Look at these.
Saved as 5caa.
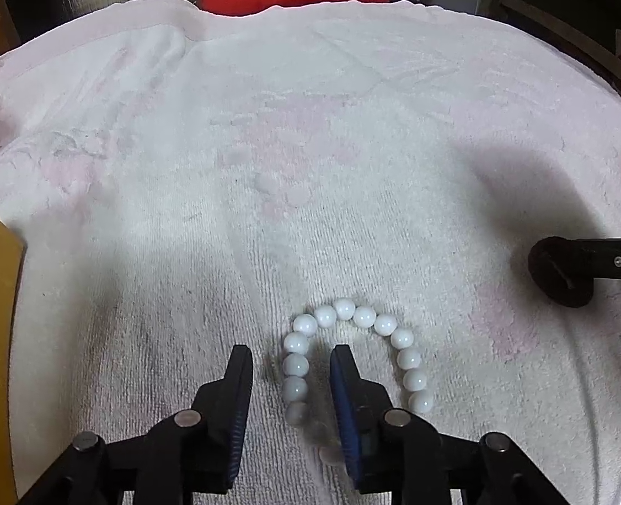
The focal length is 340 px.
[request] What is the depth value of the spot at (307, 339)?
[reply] 13.6 centimeters
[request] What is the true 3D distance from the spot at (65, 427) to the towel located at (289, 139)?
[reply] 20.6 centimeters
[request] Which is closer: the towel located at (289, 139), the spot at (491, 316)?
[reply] the spot at (491, 316)
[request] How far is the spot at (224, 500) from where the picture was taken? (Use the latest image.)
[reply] 10.0 centimeters
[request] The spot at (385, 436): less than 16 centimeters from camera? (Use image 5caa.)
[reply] yes
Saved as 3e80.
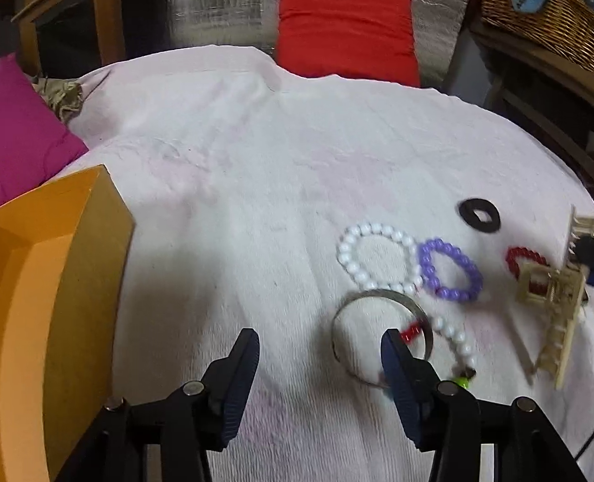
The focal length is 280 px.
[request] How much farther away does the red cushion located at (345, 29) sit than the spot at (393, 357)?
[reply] 49.7 centimeters
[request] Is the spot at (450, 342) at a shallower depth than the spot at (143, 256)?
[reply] yes
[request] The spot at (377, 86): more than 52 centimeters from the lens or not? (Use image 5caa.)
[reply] no
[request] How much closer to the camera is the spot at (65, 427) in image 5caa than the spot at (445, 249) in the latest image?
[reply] 8.7 centimeters
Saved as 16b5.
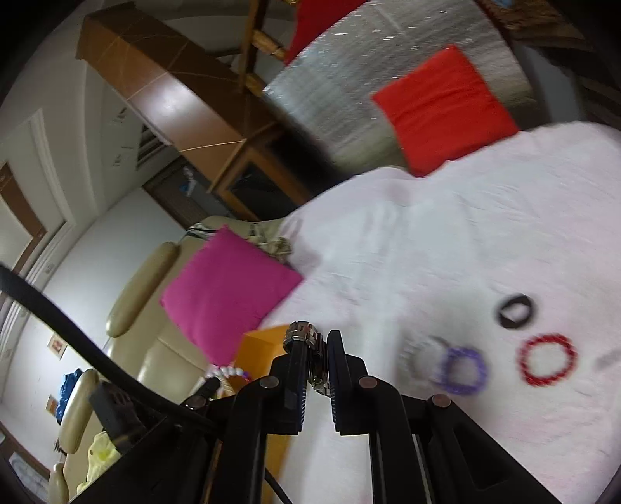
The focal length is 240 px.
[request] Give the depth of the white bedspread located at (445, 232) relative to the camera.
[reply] 36.0 centimeters
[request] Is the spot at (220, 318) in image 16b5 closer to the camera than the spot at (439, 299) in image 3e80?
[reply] no
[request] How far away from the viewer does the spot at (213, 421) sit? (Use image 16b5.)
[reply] 6.1 centimeters
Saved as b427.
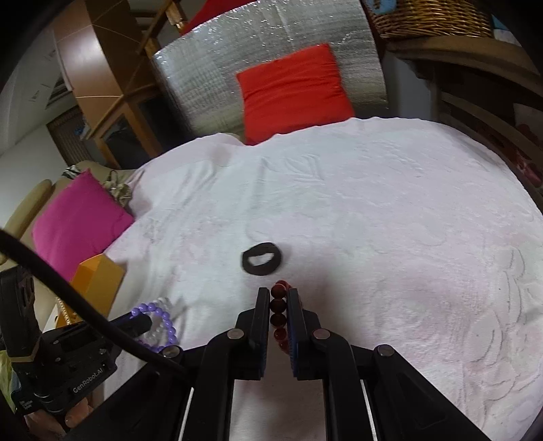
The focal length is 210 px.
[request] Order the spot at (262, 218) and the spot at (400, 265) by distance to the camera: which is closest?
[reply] the spot at (400, 265)
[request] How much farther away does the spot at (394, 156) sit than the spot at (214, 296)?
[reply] 6.9 centimeters
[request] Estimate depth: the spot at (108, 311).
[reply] 27.9 centimeters
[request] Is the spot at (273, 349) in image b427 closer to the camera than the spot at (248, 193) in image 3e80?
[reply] yes
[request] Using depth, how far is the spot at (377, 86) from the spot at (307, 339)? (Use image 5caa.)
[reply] 21.0 centimeters
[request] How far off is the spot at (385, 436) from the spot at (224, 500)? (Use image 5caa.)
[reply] 7.6 centimeters
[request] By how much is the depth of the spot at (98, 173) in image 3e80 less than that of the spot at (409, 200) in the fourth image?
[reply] 6.9 centimeters
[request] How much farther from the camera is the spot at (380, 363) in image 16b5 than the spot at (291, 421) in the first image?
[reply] 17.6 centimeters
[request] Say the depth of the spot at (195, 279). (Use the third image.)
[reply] 67.9 centimeters
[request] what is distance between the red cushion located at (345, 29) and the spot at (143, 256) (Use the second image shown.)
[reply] 74.6 centimeters
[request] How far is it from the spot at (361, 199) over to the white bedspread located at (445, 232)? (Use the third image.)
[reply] 29.6 centimeters
